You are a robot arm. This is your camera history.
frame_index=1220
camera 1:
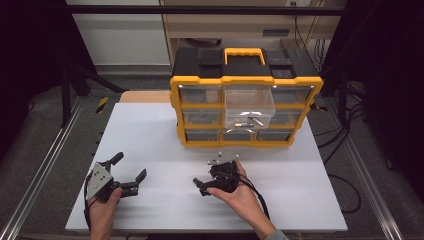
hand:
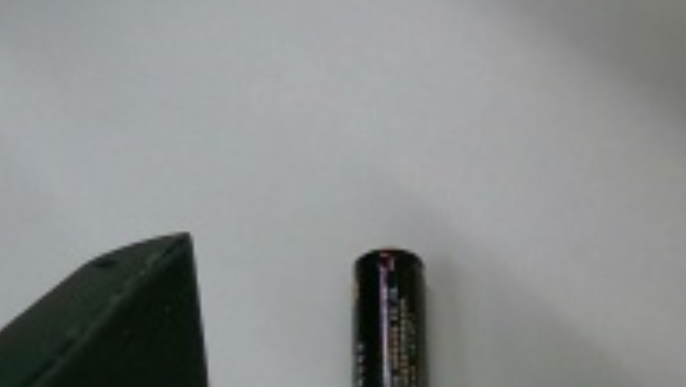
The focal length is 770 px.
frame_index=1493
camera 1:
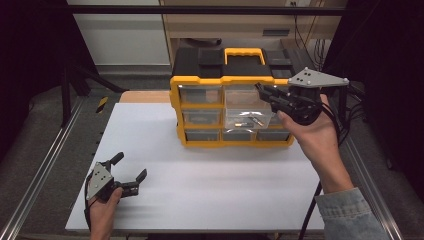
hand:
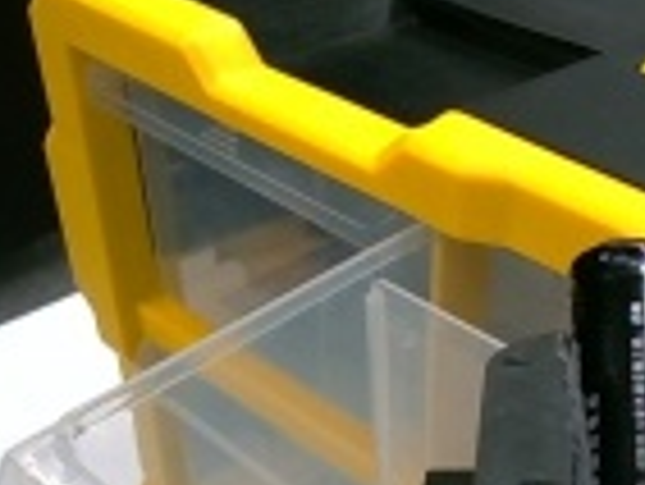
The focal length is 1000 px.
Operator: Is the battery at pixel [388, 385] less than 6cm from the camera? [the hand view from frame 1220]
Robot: No.
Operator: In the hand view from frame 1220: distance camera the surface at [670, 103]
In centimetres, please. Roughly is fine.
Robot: Approx. 16cm.
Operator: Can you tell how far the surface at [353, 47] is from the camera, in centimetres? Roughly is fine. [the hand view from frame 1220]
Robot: Approx. 19cm.
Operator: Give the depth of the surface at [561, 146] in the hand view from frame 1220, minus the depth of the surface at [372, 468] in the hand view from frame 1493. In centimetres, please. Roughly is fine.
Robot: -6cm.
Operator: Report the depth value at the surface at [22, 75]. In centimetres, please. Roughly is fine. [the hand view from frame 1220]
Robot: Approx. 22cm.
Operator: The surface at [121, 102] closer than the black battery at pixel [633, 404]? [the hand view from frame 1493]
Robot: No.
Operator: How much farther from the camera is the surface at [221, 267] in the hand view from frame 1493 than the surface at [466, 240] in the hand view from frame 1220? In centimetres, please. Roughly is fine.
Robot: 13cm.
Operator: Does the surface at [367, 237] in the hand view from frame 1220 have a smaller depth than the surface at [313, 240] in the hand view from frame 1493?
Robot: Yes.
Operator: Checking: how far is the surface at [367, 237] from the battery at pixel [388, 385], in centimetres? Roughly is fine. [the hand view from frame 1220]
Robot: Approx. 4cm.
